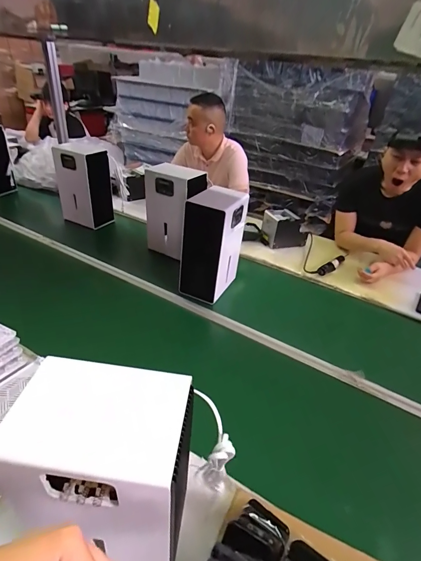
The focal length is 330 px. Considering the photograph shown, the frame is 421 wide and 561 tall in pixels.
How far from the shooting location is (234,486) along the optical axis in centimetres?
66.1

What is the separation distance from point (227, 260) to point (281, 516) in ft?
2.48

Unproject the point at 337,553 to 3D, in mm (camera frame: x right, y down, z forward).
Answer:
(216, 465, 558)

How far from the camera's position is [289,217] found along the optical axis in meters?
1.52

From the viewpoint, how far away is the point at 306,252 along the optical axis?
1.54m

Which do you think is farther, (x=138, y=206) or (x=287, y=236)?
(x=138, y=206)

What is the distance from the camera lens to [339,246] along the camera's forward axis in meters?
1.64

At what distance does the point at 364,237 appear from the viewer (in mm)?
1491

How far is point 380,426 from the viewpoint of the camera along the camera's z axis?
2.861 feet

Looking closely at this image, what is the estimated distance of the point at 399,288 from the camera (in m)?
1.32

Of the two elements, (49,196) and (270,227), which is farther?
(49,196)

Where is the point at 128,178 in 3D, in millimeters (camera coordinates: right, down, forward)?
(-453, -564, 1799)

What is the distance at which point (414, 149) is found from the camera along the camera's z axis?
119.2cm

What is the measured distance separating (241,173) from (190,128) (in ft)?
1.18

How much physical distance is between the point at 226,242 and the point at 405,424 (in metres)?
0.71

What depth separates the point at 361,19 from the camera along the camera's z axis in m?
0.25

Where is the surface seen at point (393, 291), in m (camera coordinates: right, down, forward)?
(0.727, 0.045, 1.298)

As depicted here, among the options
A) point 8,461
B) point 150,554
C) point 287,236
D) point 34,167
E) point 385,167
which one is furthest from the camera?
point 34,167

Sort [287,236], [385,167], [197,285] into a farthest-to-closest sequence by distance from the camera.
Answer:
[287,236], [385,167], [197,285]

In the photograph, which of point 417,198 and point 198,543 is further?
point 417,198

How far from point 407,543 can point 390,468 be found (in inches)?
5.86

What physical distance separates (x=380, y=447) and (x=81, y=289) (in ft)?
3.74

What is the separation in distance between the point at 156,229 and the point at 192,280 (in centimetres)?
56.3
